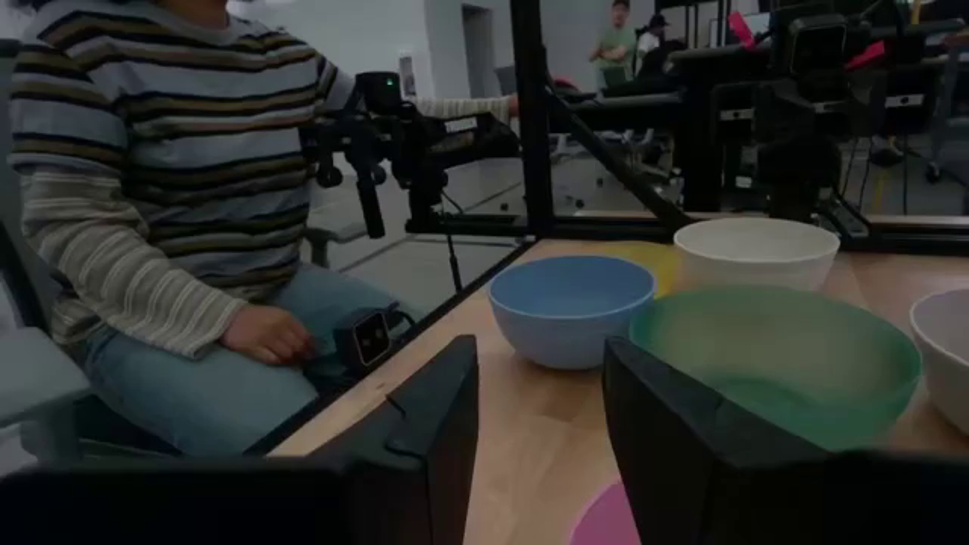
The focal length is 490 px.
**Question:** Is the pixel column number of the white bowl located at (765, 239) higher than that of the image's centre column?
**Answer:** yes

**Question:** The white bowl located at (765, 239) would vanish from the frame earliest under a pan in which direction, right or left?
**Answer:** left

